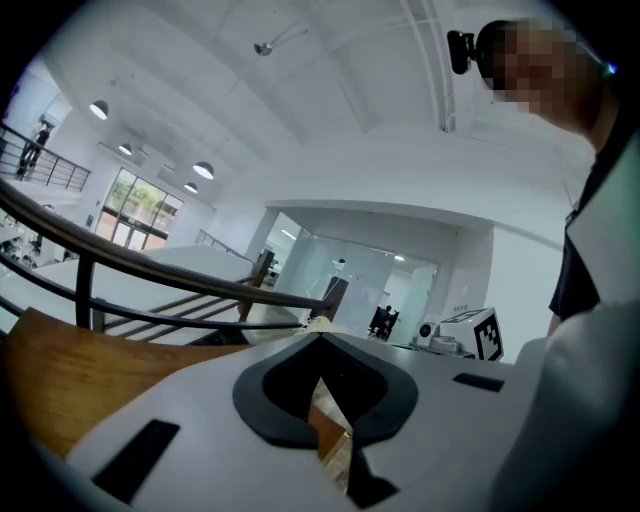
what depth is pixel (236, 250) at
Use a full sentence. The estimated depth of pixel (236, 250) from the camera is 335.5cm.
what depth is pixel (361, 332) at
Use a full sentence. The estimated depth of pixel (361, 332) from the camera is 294.8cm.
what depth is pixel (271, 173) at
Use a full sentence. The estimated depth of pixel (271, 173) from the camera is 314.2cm.
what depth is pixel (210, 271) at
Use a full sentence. The estimated depth of pixel (210, 271) from the camera is 181.7cm.
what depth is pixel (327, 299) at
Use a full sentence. The estimated depth of pixel (327, 299) from the camera is 148.1cm.
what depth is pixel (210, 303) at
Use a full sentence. The estimated depth of pixel (210, 303) from the camera is 185.3cm.
